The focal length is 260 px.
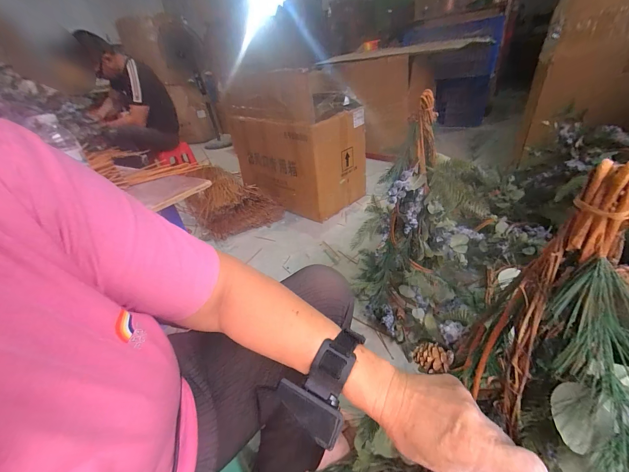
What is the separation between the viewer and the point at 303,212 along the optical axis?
1.43 metres

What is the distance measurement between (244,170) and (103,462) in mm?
1542

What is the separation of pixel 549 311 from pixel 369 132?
2.01 m

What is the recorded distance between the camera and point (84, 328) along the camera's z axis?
169 millimetres

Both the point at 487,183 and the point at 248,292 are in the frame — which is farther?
the point at 487,183

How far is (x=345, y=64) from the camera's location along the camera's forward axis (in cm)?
173.9

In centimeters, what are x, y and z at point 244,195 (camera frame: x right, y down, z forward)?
(-36.5, -20.7, 136.7)

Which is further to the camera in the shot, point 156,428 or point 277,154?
point 277,154

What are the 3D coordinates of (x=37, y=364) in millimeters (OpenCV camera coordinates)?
(-153, 71, 146)

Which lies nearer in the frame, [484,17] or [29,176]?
[29,176]

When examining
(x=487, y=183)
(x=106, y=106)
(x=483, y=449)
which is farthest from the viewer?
(x=106, y=106)

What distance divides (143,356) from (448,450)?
0.778ft

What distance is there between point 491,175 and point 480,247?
0.32 m

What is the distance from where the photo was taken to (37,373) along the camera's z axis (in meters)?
0.14

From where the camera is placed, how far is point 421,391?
231mm

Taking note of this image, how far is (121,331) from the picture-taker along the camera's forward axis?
0.622 feet

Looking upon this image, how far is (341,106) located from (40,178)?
1.21 metres

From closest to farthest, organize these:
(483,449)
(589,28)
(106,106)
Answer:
1. (483,449)
2. (589,28)
3. (106,106)

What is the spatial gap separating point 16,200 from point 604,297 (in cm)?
34.5

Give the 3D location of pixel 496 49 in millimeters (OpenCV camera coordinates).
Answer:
(1421, -1454, 2059)

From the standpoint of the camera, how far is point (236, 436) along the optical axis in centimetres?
36.8

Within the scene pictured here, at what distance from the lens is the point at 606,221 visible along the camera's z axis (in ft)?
0.48

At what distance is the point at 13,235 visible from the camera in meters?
0.15
